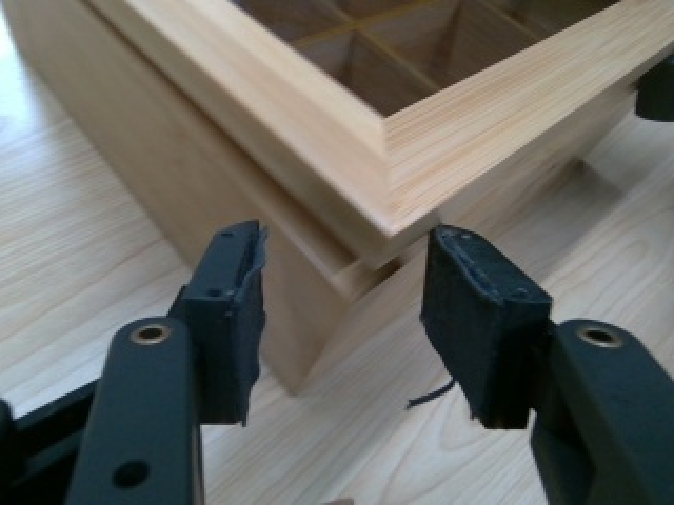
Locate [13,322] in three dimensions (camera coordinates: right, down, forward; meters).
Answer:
(-0.113, 0.025, 0.150)

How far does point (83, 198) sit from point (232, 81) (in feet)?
0.407

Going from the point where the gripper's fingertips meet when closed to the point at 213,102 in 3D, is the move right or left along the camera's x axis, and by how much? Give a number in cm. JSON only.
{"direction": "left", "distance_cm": 2.7}

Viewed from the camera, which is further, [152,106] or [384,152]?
[152,106]

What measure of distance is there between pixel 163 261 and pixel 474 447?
0.451 ft

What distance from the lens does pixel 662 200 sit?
28.3 cm

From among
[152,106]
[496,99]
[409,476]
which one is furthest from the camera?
[409,476]

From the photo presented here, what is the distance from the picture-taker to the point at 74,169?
0.627 feet

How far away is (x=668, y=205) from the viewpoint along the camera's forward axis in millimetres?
283

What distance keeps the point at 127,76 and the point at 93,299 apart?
81mm

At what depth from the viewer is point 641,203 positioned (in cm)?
27.7

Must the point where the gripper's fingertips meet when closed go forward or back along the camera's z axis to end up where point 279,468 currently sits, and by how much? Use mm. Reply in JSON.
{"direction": "forward", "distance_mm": 35}

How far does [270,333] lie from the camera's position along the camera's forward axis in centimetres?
14.6

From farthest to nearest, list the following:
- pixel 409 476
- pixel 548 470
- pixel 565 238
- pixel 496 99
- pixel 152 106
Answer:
pixel 565 238 → pixel 409 476 → pixel 152 106 → pixel 496 99 → pixel 548 470

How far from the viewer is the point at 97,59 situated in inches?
6.05

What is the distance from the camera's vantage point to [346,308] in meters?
0.108

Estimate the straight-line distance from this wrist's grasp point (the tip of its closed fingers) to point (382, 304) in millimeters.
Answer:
18

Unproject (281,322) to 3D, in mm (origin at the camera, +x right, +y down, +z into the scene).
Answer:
(-16, 20, 131)

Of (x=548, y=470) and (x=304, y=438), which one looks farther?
(x=304, y=438)

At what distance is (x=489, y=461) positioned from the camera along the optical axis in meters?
0.169

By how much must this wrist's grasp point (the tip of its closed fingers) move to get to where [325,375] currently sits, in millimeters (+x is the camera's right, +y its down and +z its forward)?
(-5, 38, 56)

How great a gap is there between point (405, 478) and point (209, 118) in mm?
133

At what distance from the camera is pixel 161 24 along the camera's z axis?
100 mm

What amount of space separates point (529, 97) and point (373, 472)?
0.125m

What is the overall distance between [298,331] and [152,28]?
0.083m

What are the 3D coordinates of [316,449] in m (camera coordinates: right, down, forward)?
(-0.007, 0.067, 0.155)

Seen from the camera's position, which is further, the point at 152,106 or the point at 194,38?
the point at 152,106
